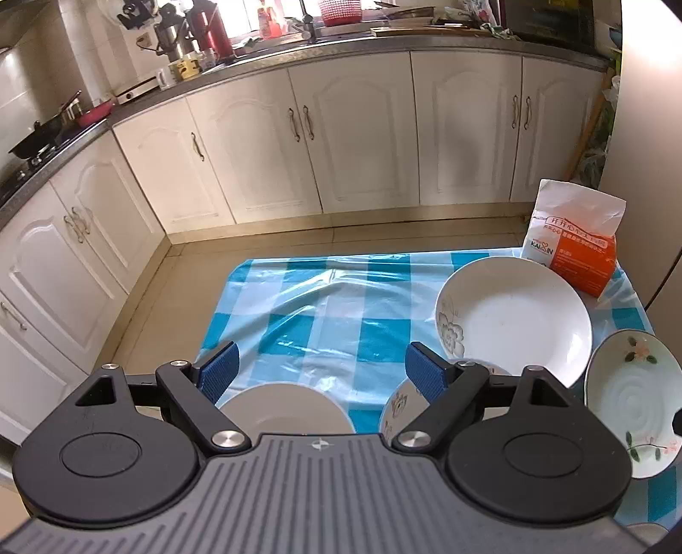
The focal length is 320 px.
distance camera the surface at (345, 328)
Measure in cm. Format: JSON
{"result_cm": 33.1}
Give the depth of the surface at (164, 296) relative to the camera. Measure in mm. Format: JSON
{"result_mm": 1218}
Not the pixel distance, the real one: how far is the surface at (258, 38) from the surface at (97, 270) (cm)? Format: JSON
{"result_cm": 120.7}
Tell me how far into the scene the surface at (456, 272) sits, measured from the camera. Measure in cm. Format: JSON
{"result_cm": 31.6}
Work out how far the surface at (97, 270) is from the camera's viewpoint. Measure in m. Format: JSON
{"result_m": 0.961}
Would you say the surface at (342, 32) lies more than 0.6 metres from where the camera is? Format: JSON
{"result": true}
